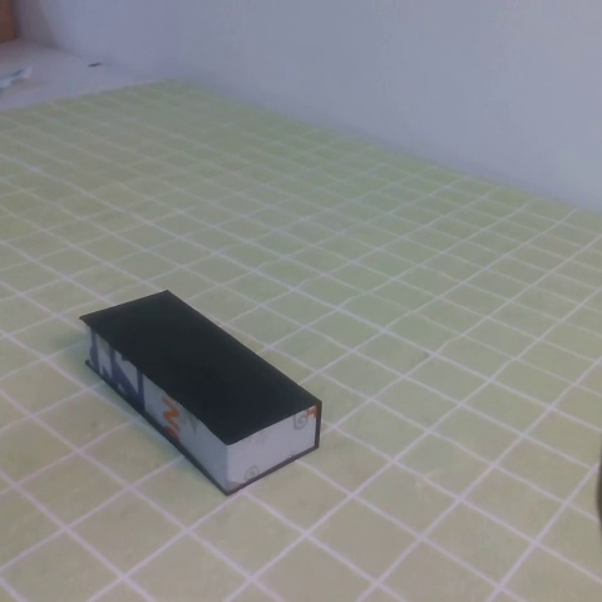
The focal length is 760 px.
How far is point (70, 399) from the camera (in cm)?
49.2
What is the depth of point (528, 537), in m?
0.425
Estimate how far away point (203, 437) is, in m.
0.425
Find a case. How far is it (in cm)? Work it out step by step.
Location: (201, 383)
Opposite edges: (156, 428), (238, 341)
Span in the image = sqrt((238 - 156)^2 + (428 - 341)^2) = 120 px
Actual span ≈ 7.3 cm
Depth = focal length * actual span / span in the image = 760 * 7.3 / 120 = 46.2 cm
